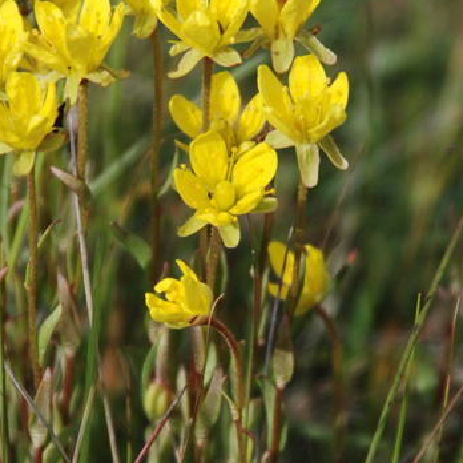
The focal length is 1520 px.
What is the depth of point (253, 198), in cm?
31.8
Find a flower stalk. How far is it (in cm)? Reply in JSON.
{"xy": [33, 280], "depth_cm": 32.4}
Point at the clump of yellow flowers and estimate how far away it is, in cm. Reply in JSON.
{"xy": [204, 32], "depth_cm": 32.0}
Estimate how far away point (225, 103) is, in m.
0.347
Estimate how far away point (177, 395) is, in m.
0.337
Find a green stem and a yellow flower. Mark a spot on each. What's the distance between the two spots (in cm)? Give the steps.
Green stem: pixel (156, 152), depth ~ 33.1 cm
Yellow flower: pixel (305, 113), depth ~ 32.9 cm
Offset across the image ~ 3.3 cm
Depth offset = 33.1 - 32.9 = 0.2 cm
Total distance = sqrt(offset across the image**2 + depth offset**2) = sqrt(3.3**2 + 0.2**2) = 3.3 cm
